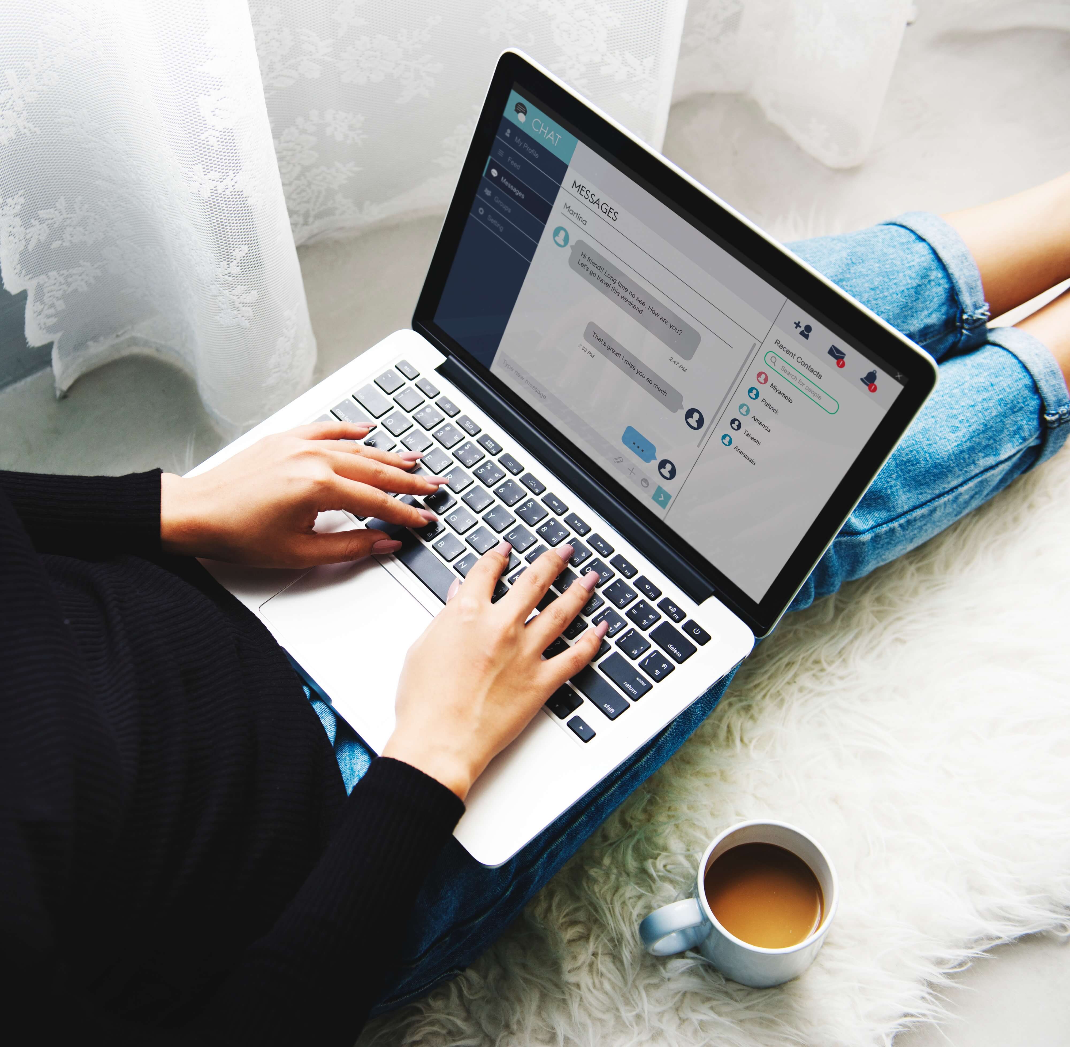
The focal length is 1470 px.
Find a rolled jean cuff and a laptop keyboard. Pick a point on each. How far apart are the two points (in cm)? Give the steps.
Rolled jean cuff: pixel (955, 273), depth ~ 109.8 cm
Laptop keyboard: pixel (530, 533), depth ~ 96.3 cm
Offset in the image plane ~ 37.0 cm
Depth offset = 109.8 - 96.3 = 13.5 cm
Distance = sqrt(offset in the image plane**2 + depth offset**2) = sqrt(37.0**2 + 13.5**2) = 39.4 cm
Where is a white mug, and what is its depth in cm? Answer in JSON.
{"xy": [725, 943], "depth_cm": 95.1}
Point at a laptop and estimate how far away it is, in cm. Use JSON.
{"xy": [593, 442], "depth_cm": 96.7}
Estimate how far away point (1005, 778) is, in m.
1.100
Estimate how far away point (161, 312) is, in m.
1.288
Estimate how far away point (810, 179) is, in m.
1.462
